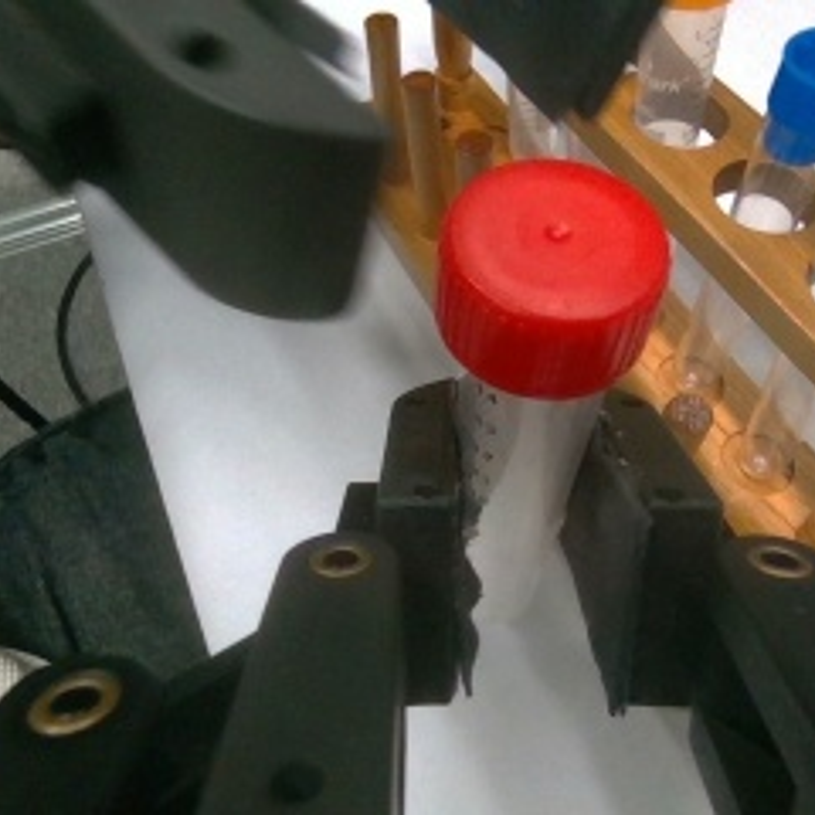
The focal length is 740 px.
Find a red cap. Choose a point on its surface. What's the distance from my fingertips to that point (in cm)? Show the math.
Where the fingertips would meet: pixel (502, 449), depth ≈ 11.2 cm
Red cap: pixel (551, 239), depth ≈ 5.2 cm
Ahead = object depth - fingertip depth = 5.2 - 11.2 = -6.0 cm
Right of the fingertips ≈ -0.1 cm
Down from the fingertips ≈ -1.8 cm
Distance = sqrt(ahead^2 + right^2 + down^2) = sqrt((-6.0)^2 + (-0.1)^2 + (-1.8)^2) = 6.3 cm
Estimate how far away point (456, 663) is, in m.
0.081
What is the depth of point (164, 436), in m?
0.231
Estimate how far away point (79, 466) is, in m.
0.295
